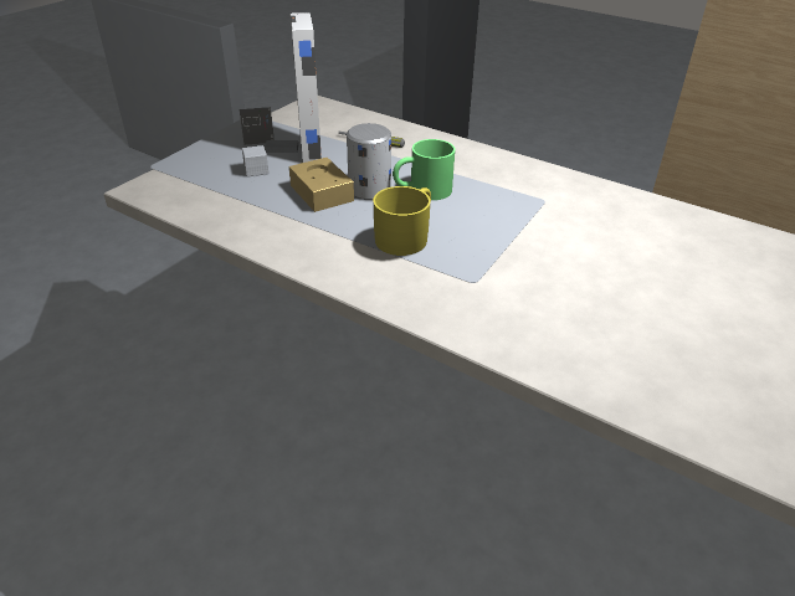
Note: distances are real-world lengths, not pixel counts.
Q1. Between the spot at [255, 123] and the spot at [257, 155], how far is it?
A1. 131 mm

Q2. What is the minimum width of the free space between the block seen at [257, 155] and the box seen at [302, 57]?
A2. 67 mm

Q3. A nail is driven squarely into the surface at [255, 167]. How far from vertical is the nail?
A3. 90 deg

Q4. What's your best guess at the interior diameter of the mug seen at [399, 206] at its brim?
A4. 80 mm

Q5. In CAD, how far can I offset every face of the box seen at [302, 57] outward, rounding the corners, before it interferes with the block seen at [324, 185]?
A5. 53 mm

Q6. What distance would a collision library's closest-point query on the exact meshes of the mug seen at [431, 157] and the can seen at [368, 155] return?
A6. 7 mm

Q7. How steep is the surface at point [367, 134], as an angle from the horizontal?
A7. 1 deg

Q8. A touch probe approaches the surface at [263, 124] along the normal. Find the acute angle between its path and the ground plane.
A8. 0 deg

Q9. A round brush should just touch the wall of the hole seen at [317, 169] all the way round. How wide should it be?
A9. 37 mm

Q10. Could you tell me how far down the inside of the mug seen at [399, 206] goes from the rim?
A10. 66 mm

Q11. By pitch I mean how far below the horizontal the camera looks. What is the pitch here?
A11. 39 deg

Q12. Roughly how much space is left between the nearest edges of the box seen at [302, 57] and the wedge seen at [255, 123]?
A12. 52 mm

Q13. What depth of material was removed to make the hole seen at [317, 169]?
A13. 8 mm

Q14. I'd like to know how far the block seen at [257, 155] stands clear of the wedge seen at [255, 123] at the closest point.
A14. 91 mm

